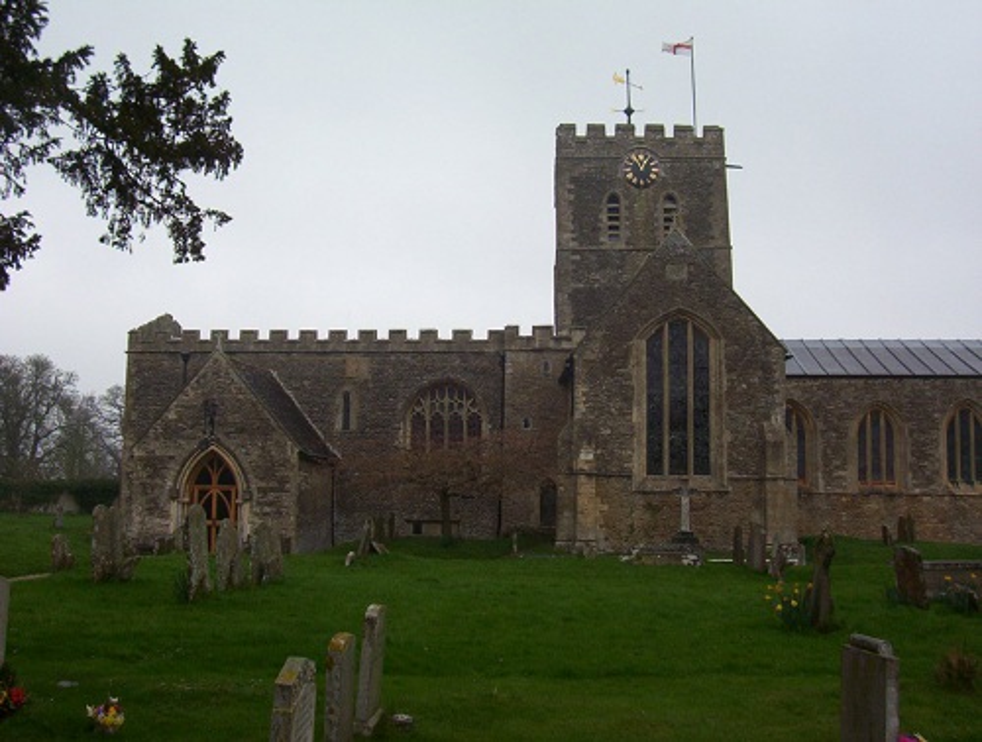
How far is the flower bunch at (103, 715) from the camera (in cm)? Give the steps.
Endpoints: (86, 715), (125, 715)
Real span ≈ 28.7 cm
Span in the image = 125 - 86 = 39 px
Focal length ≈ 1030 px
Depth = focal length × real span / span in the image = 1030 × 28.7 / 39 = 758.0 cm
